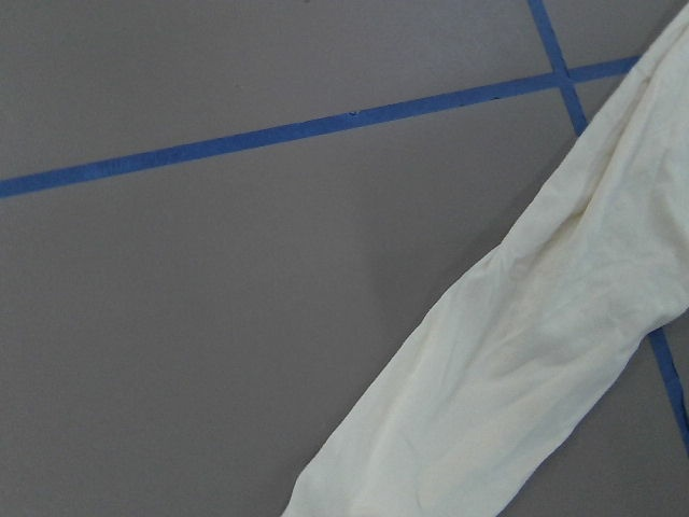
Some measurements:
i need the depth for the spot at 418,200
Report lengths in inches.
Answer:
Estimated at 11.2 inches.
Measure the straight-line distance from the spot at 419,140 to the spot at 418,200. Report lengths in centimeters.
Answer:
Looks like 3.7 centimeters.
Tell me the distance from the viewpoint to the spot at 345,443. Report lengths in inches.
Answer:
Looks like 9.8 inches.
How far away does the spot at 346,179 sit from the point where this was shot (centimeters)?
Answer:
It's roughly 28.2 centimeters from the lens.
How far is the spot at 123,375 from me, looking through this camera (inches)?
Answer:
About 9.9 inches.
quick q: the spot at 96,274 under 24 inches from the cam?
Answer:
yes
